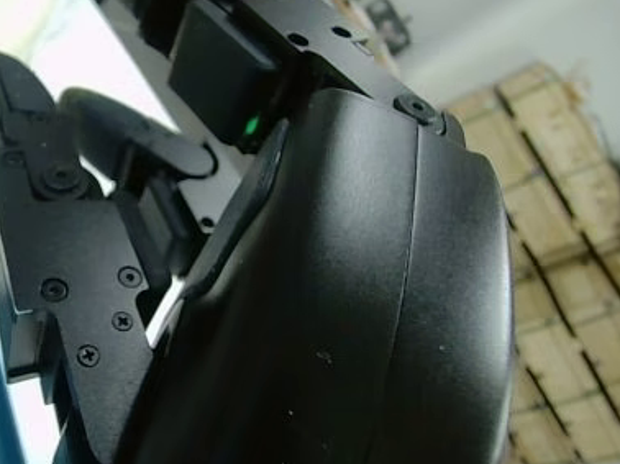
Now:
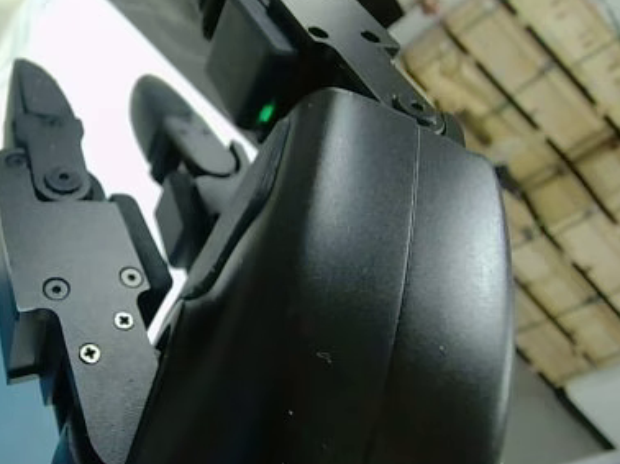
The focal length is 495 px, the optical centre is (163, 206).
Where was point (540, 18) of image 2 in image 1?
[536, 126]
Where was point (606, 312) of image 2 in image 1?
[550, 421]
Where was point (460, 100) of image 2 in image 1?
hidden
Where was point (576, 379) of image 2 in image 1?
out of view
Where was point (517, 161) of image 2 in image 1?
hidden
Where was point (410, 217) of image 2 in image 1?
on the gripper
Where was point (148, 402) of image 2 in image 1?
on the gripper
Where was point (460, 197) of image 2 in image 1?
on the gripper
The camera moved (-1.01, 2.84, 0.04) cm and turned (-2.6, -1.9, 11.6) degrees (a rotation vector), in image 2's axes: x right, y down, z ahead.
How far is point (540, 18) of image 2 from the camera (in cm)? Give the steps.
Match in image 1: (536, 126)
Lens distortion: small
Corrected for the turn = (536, 126) rotated by (2.6, 1.9, -11.6) degrees = (540, 22)
Shift in y = 22 - 18 = 4 px, too small to triangulate
Depth: about 251.7 cm
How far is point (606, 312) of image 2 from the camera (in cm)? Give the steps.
Match in image 1: (550, 421)
Lens distortion: small
Corrected for the turn = (550, 421) rotated by (2.6, 1.9, -11.6) degrees = (605, 316)
Shift in y = 316 - 312 = 4 px, too small to triangulate
Depth: about 262.8 cm
